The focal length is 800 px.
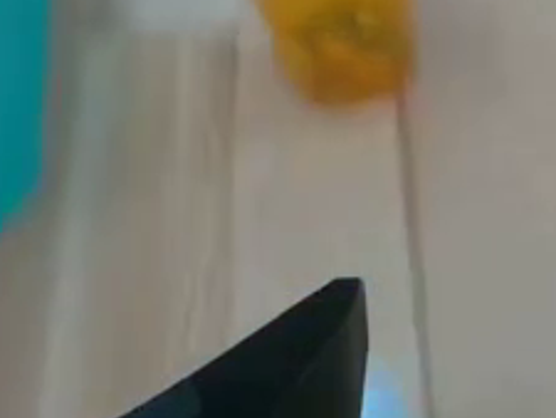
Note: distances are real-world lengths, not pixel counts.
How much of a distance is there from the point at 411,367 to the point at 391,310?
0.049ft

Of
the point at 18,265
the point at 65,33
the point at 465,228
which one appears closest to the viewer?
the point at 465,228

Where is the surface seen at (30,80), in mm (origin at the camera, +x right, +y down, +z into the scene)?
(-66, -36, 236)

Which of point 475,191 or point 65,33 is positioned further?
point 65,33

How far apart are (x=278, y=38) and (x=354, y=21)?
0.03 meters

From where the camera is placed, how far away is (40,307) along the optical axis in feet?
0.71

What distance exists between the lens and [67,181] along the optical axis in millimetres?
233

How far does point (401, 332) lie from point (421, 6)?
0.10 meters

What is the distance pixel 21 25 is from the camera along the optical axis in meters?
0.23

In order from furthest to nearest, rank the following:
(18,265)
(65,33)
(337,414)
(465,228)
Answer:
(65,33) → (18,265) → (465,228) → (337,414)

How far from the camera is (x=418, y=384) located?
186 mm

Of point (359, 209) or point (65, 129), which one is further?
point (65, 129)

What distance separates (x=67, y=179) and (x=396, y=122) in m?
0.09

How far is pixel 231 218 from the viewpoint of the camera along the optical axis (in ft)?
0.71

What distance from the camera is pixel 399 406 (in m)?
0.18

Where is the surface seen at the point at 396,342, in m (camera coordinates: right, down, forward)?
(0.029, 0.032, 0.192)

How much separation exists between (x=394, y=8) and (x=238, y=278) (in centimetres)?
7.7

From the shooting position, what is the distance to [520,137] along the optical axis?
21.1 centimetres

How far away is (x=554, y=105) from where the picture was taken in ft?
0.70

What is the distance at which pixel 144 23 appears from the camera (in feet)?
0.84

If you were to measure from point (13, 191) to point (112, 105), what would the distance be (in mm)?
41

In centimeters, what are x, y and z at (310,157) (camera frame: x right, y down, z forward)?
(1.0, -1.4, 22.2)

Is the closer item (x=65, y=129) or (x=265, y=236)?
(x=265, y=236)
